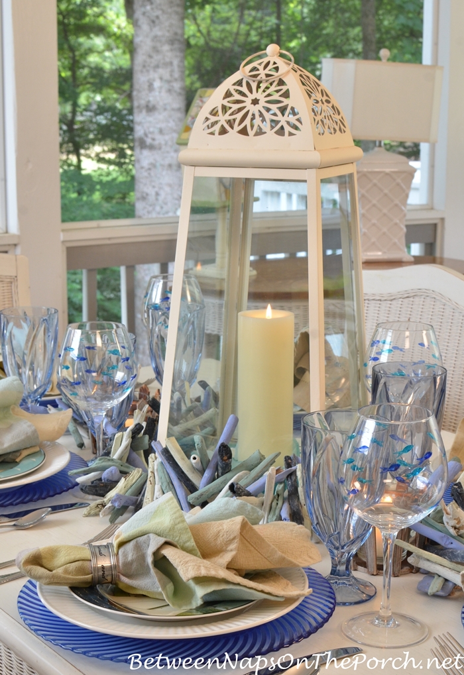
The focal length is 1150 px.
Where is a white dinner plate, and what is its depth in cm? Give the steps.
Position in the image: (173, 630)
Edge pixels: (54, 612), (298, 604)
Size in the image = √((298 - 54)² + (612 - 604)²) = 244 px
True size ≈ 23.8 cm
Depth = focal length × true size / size in the image = 1150 × 23.8 / 244 = 112.2 cm
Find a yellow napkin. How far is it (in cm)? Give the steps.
Position in the image: (187, 558)
Edge pixels: (16, 562), (319, 556)
Size in the image = √((319 - 16)² + (562 - 556)²) = 303 px
True size ≈ 30.3 cm
Depth = focal length × true size / size in the image = 1150 × 30.3 / 303 = 115.0 cm
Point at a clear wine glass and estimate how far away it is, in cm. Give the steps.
Position in the image: (392, 498)
Edge pixels: (384, 646), (398, 405)
Size in the image = √((398 - 384)² + (646 - 405)²) = 241 px
True size ≈ 23.9 cm
Depth = focal length × true size / size in the image = 1150 × 23.9 / 241 = 114.0 cm
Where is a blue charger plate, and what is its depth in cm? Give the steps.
Position in the image: (190, 646)
Edge pixels: (36, 633), (328, 619)
Size in the image = √((328 - 36)² + (633 - 619)²) = 292 px
True size ≈ 28.2 cm
Depth = focal length × true size / size in the image = 1150 × 28.2 / 292 = 111.1 cm
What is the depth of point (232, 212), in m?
1.592
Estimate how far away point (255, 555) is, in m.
1.151
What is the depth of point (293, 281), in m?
1.501
